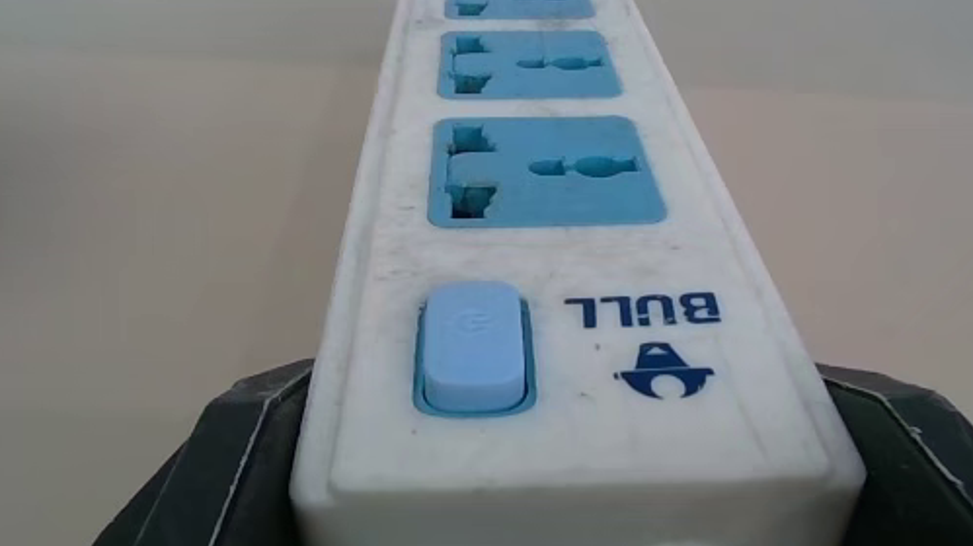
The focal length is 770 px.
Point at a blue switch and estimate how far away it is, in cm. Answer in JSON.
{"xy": [470, 351], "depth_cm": 7.8}
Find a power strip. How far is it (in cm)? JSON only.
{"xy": [570, 418], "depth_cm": 7.5}
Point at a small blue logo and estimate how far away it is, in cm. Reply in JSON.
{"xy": [656, 359], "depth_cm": 8.1}
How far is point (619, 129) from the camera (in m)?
0.121
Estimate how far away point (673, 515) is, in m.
0.072
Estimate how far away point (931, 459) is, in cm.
6.6
